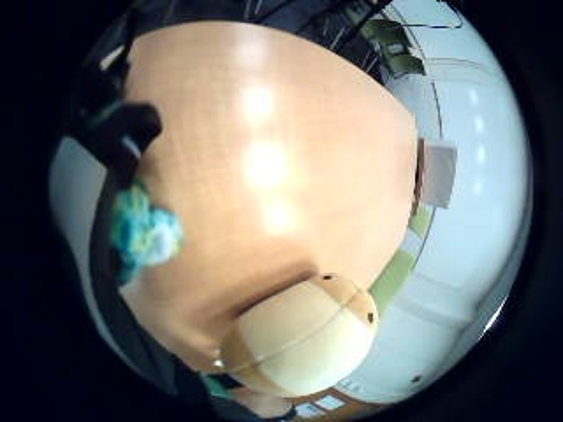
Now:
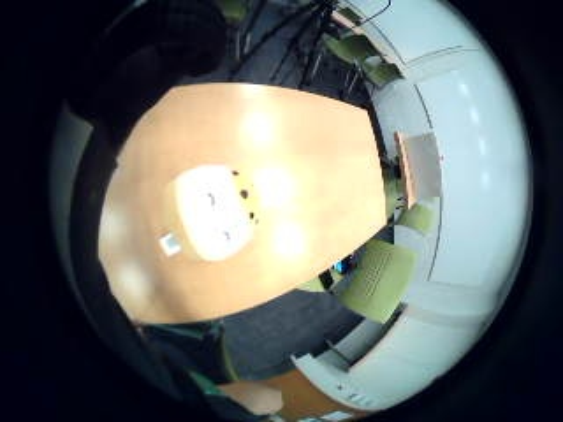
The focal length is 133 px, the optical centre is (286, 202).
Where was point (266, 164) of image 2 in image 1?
[364, 224]
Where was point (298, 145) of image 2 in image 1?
[393, 181]
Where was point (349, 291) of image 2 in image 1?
hidden
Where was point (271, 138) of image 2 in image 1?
[378, 174]
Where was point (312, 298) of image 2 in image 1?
hidden
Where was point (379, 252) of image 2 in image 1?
hidden
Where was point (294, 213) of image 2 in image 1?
[365, 270]
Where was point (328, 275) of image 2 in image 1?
hidden
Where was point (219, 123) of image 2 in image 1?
[306, 133]
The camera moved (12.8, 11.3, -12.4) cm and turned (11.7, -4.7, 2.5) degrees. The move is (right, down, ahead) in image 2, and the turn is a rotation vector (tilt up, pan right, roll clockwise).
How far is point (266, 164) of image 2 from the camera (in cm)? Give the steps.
Match in image 1: (364, 224)
Lens distortion: too large to triangulate
Estimated depth ≈ 23.5 cm
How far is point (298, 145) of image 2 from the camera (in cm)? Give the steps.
Match in image 1: (393, 181)
Lens distortion: too large to triangulate
Estimated depth ≈ 26.0 cm
